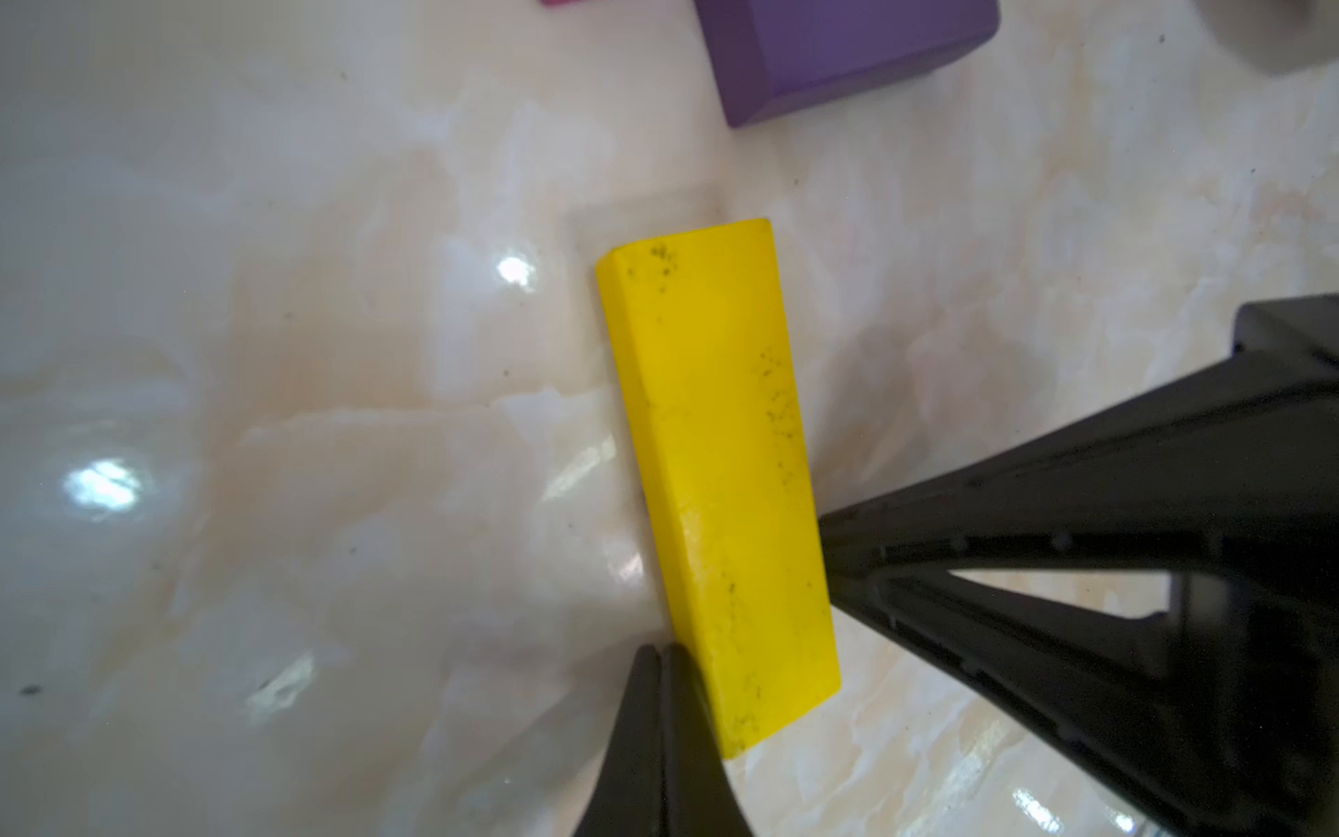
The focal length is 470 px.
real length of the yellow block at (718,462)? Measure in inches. 3.4 inches
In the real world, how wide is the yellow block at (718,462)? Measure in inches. 1.2 inches
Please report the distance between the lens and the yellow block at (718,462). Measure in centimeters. 8.0 centimeters
